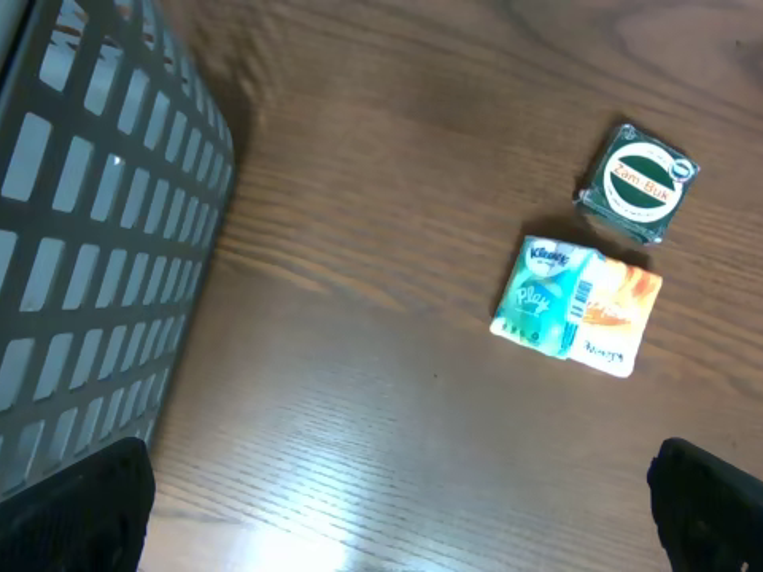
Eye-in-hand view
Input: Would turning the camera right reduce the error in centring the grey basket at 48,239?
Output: no
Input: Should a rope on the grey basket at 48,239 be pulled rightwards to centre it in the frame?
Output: yes
